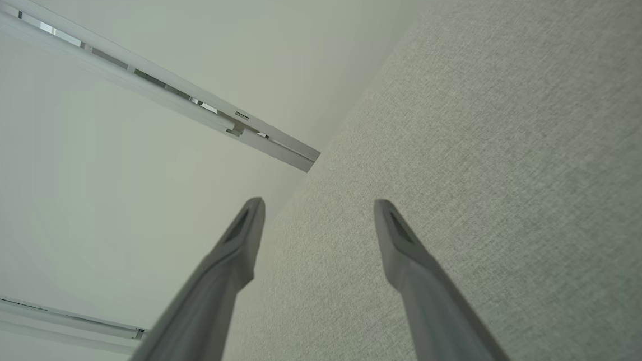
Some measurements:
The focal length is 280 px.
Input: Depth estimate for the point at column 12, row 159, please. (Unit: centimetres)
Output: roughly 65.4 cm
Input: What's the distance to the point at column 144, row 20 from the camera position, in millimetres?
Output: roughly 561 mm
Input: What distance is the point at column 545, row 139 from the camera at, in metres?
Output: roughly 0.156 m
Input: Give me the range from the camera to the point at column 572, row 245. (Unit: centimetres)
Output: roughly 12.7 cm
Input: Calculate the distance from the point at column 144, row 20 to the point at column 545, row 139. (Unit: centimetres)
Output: roughly 71.5 cm
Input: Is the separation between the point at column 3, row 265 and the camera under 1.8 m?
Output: yes
